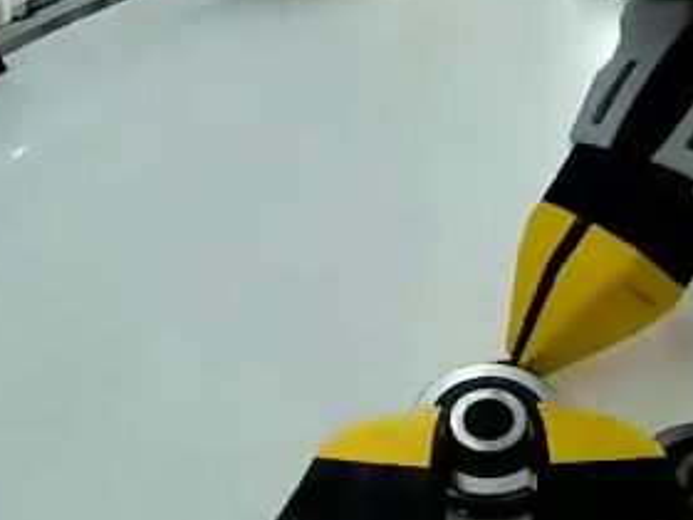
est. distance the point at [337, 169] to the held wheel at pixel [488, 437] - 18.2 centimetres.
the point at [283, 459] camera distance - 15.2 centimetres.
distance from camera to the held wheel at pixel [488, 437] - 11.9 centimetres.
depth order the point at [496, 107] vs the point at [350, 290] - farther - The point at [496, 107].
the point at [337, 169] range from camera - 27.3 centimetres.
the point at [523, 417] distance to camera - 11.9 centimetres.
